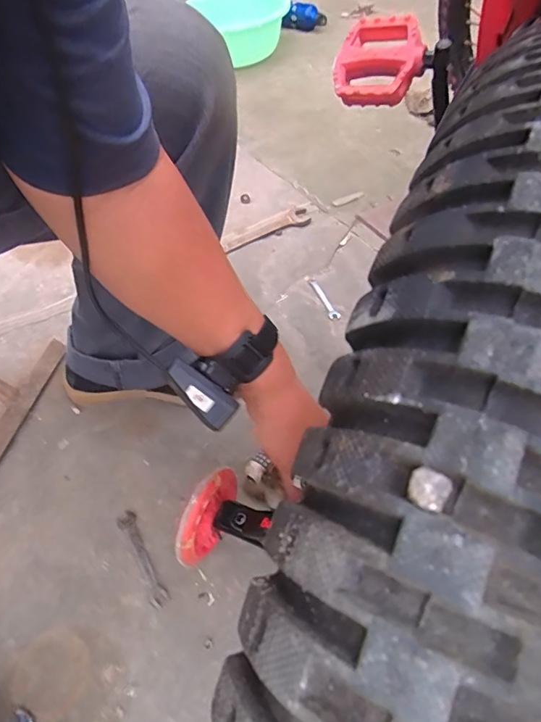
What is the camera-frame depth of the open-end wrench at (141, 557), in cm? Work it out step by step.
Opposite edges: (124, 512), (162, 606)
Physical size across the view: about 12.0 cm
Apparent size = sqrt((162 - 124)^2 + (606 - 512)^2) = 101 px
Focal length: about 460 px
Distance from the camera = focal length * physical size / apparent size = 460 * 12.0 / 101 = 54.7 cm
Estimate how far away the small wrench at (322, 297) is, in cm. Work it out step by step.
Opposite edges: (308, 279), (338, 320)
Physical size across the view: about 8.5 cm
Apparent size = sqrt((338 - 308)^2 + (320 - 279)^2) = 51 px
Distance from the camera = focal length * physical size / apparent size = 460 * 8.5 / 51 = 76.7 cm
